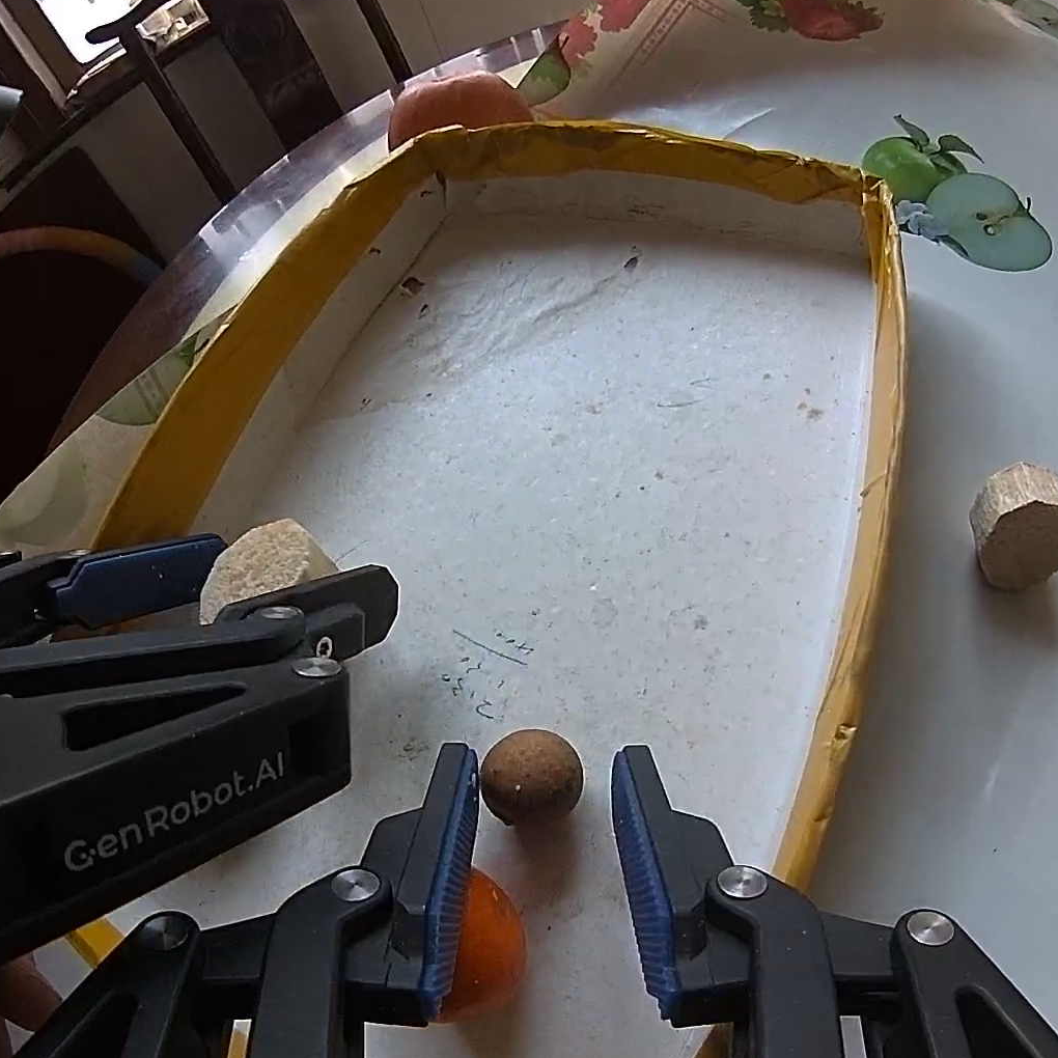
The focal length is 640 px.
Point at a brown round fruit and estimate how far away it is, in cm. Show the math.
Pixel: (533, 772)
Opposite edges: (524, 729), (537, 820)
Size in pixels = √((537 - 524)² + (820 - 729)²) = 92 px
Actual size ≈ 1.9 cm
Depth = focal length · actual size / size in pixels = 640 · 1.9 / 92 = 13.2 cm
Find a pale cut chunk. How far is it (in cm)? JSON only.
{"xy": [274, 556], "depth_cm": 15.2}
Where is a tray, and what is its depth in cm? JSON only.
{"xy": [585, 379], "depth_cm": 19.1}
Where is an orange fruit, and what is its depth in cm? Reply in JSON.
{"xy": [488, 977], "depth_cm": 10.2}
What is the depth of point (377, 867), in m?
0.081
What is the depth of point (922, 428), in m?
0.161
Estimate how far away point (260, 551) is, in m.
0.154
